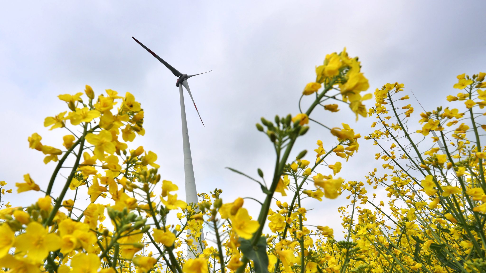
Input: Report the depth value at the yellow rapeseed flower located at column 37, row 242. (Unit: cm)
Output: 12.6 centimeters
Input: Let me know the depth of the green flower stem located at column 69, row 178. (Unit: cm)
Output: 13.5 centimeters
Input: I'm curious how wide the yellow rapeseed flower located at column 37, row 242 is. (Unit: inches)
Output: 0.7 inches
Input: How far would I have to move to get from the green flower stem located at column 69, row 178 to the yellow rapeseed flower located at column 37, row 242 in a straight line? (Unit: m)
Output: 0.029 meters
